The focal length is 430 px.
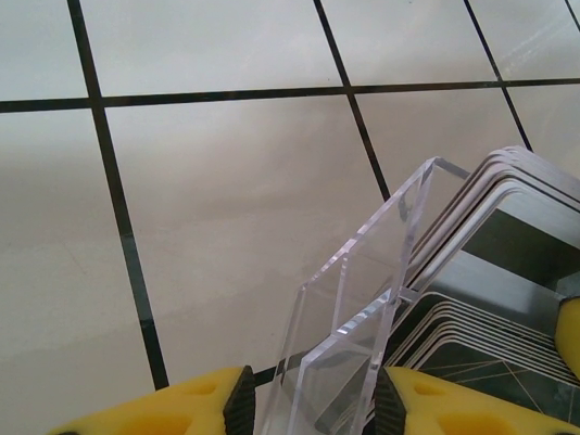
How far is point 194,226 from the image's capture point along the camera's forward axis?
143 mm

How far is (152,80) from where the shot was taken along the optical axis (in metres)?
0.15

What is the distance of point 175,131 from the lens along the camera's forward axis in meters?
0.15

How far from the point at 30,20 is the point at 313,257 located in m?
0.12

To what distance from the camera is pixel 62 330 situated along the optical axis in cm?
12.0

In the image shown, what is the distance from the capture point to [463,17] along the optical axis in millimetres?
233

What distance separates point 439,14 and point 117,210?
0.631ft

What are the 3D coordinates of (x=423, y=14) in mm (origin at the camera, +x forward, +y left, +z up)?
(221, -69, 105)

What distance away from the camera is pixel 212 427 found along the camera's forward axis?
0.213 ft

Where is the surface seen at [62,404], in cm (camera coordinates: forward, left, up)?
(11.4, 6.0, -5.0)

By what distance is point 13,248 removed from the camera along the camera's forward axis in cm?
12.2

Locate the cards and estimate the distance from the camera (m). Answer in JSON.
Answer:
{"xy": [506, 241], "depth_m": 0.097}

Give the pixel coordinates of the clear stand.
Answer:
(343, 338)

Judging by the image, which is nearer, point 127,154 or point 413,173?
point 127,154

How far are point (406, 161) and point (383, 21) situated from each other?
7.5cm

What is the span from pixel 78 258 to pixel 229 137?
2.56 inches

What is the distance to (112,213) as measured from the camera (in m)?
0.14

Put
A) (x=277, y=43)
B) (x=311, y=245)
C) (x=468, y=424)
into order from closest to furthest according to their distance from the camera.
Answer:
1. (x=468, y=424)
2. (x=311, y=245)
3. (x=277, y=43)

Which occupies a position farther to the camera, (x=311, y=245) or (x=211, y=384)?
(x=311, y=245)
